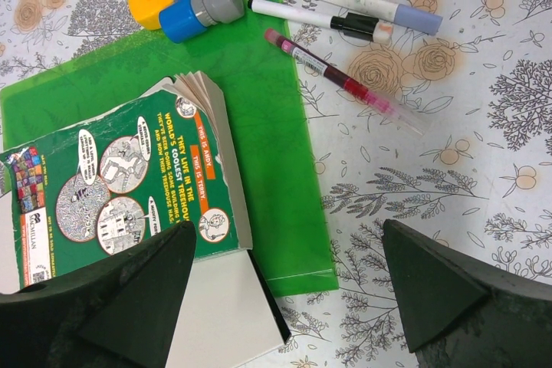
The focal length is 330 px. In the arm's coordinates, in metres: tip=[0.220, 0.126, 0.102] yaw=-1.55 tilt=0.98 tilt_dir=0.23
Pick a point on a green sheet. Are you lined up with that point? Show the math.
Green sheet: at (104, 78)
Going straight down, the gripper lands at: (330, 222)
Offset right in the picture ≈ -0.212 m
Offset up in the picture ≈ 0.134 m
Picture right, in the arm's axes = (cos(yaw), sin(yaw)) = (cos(-1.55), sin(-1.55)) = (0.021, -1.000)
Picture up, in the arm's axes = (-sin(yaw), cos(yaw)) = (1.000, 0.021)
Move = offset right × picture right + offset up × picture up = -0.212 × (0.021, -1.000) + 0.134 × (1.000, 0.021) = (0.130, 0.215) m
New position = tip + move = (0.220, 0.126) + (0.130, 0.215) = (0.350, 0.341) m
Distance to move = √(0.130² + 0.215²) = 0.251 m
Lined up (within 0.02 m)? 0.251 ≥ 0.02, so no
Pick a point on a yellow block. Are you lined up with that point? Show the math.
Yellow block: at (147, 19)
Going straight down, the gripper lands at: (330, 222)
Offset right in the picture ≈ -0.150 m
Offset up in the picture ≈ 0.171 m
Picture right, in the arm's axes = (cos(yaw), sin(yaw)) = (cos(-1.55), sin(-1.55)) = (0.021, -1.000)
Picture up, in the arm's axes = (-sin(yaw), cos(yaw)) = (1.000, 0.021)
Move = offset right × picture right + offset up × picture up = -0.150 × (0.021, -1.000) + 0.171 × (1.000, 0.021) = (0.168, 0.154) m
New position = tip + move = (0.220, 0.126) + (0.168, 0.154) = (0.388, 0.280) m
Distance to move = √(0.168² + 0.154²) = 0.228 m
Lined up (within 0.02 m)? 0.228 ≥ 0.02, so no
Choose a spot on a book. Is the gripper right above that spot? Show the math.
Book: at (132, 172)
Going straight down, the gripper lands at: (330, 222)
Offset right in the picture ≈ -0.143 m
Offset up in the picture ≈ 0.038 m
Picture right, in the arm's axes = (cos(yaw), sin(yaw)) = (cos(-1.55), sin(-1.55)) = (0.021, -1.000)
Picture up, in the arm's axes = (-sin(yaw), cos(yaw)) = (1.000, 0.021)
Move = offset right × picture right + offset up × picture up = -0.143 × (0.021, -1.000) + 0.038 × (1.000, 0.021) = (0.035, 0.144) m
New position = tip + move = (0.220, 0.126) + (0.035, 0.144) = (0.255, 0.270) m
Distance to move = √(0.035² + 0.144²) = 0.148 m
Lined up (within 0.02 m)? 0.148 ≥ 0.02, so no
